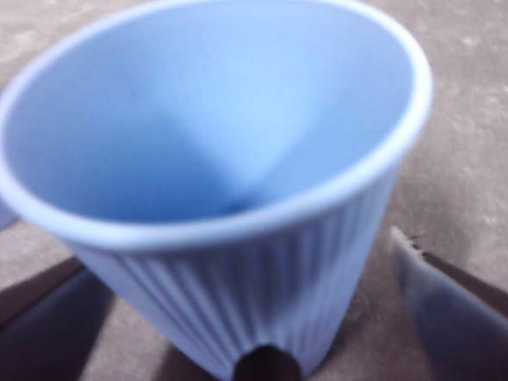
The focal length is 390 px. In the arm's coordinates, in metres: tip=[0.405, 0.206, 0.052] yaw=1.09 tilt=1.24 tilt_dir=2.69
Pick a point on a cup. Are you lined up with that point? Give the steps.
Cup: at (219, 137)
Where the gripper would land if it went straight down: (265, 300)
Error right in the picture ≈ -0.012 m
Error up in the picture ≈ 0.023 m
Picture right, in the arm's axes = (cos(yaw), sin(yaw)) = (cos(1.09), sin(1.09)) = (0.462, 0.887)
Picture up, in the arm's axes = (-sin(yaw), cos(yaw)) = (-0.887, 0.462)
Move = error right · picture right + error up · picture up = -0.012 · (0.462, 0.887) + 0.023 · (-0.887, 0.462) = (-0.026, 0.000) m
Goal = tip + move = (0.405, 0.206) + (-0.026, 0.000) = (0.379, 0.206) m
Distance to move = √((-0.026)² + 0.000²) = 0.026 m
Lined up (within 0.02 m)? 0.026 ≥ 0.02, so no
